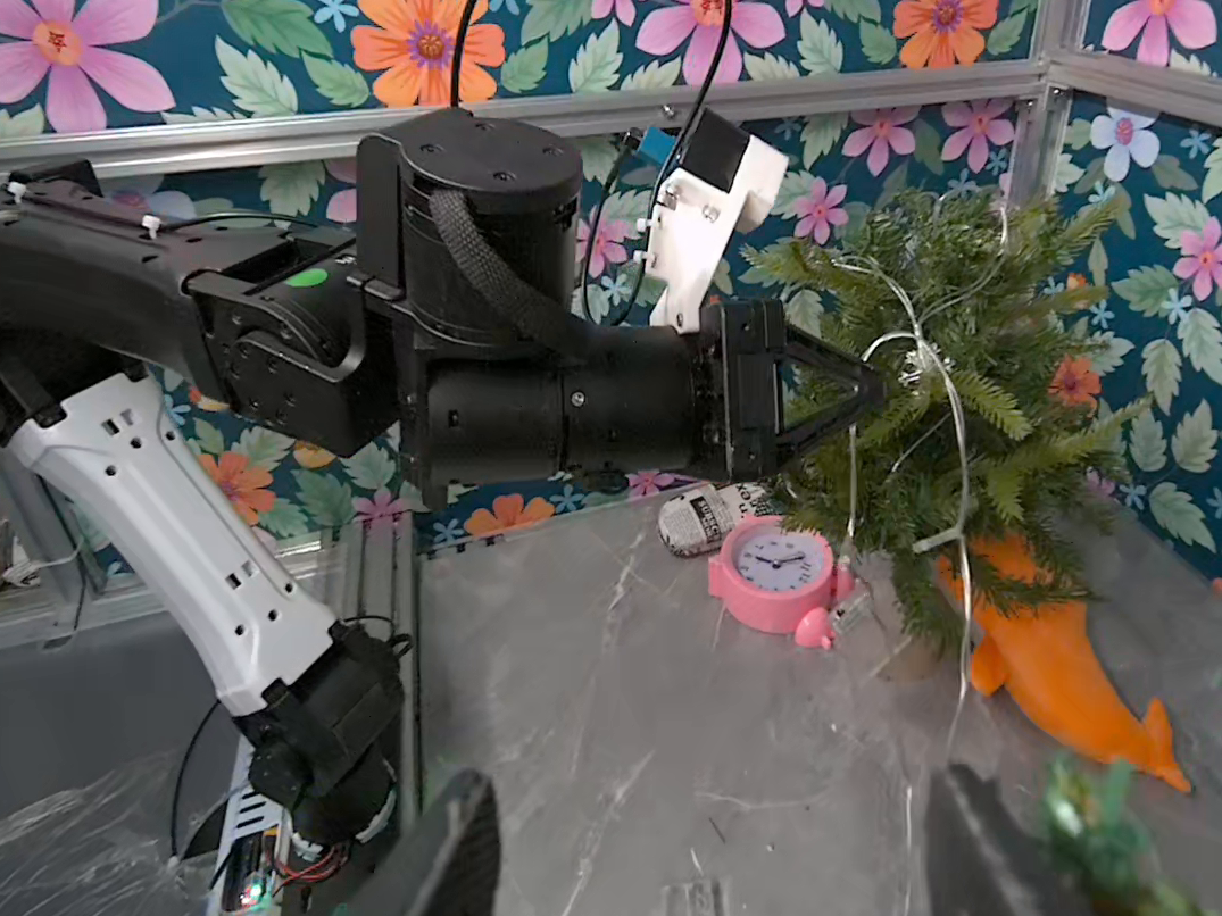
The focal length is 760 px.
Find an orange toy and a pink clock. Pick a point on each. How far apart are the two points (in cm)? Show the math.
Orange toy: at (1038, 663), depth ~ 58.7 cm
Pink clock: at (781, 577), depth ~ 71.3 cm
Offset in the image plane ~ 18.4 cm
Depth offset = 71.3 - 58.7 = 12.6 cm
Straight-line distance = sqrt(offset in the image plane**2 + depth offset**2) = sqrt(18.4**2 + 12.6**2) = 22.3 cm
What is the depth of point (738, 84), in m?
0.73
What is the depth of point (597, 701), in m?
0.64
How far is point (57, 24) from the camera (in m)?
0.55
